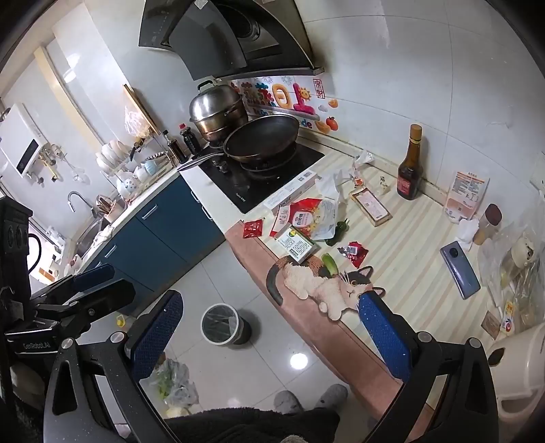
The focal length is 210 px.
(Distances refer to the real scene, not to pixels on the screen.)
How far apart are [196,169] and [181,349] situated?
50.84 inches

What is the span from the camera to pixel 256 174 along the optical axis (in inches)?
32.14

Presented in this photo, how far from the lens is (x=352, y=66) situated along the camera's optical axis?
438mm

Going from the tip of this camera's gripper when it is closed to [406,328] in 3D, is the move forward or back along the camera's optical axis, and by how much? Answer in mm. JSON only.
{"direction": "back", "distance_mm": 59}

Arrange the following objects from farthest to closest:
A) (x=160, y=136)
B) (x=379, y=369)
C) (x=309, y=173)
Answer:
(x=160, y=136) → (x=309, y=173) → (x=379, y=369)

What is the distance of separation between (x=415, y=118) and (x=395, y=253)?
14.71 inches

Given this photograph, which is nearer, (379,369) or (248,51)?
(379,369)

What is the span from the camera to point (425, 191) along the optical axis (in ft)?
1.75

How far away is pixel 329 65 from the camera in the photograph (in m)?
0.50

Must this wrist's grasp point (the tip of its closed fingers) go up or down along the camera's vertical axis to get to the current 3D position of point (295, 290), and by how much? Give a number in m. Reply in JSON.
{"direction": "down", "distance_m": 0.115}

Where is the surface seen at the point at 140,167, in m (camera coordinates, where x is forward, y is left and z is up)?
(1.122, 0.849, 0.407)

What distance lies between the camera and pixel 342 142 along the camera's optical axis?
2.455 feet

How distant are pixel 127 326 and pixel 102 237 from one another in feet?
2.40

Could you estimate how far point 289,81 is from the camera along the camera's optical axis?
27.90 inches

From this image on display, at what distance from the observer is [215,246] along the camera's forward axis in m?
1.74

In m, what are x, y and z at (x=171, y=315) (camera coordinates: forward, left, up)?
(0.093, 0.051, -0.043)

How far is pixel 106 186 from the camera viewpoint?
1.28m

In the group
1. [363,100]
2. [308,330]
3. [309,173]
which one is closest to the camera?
[308,330]

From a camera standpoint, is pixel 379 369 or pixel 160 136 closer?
pixel 379 369

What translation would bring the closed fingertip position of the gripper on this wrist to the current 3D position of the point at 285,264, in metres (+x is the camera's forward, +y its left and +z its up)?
(0.435, -0.038, -0.057)

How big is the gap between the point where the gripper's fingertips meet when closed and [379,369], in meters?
0.40

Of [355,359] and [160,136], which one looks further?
[160,136]

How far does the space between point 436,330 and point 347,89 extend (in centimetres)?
72.4

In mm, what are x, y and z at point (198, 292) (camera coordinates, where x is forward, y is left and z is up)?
(1559, 586, -499)

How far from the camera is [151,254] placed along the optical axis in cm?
136.6

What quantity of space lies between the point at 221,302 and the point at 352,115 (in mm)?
1414

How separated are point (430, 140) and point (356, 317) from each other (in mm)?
506
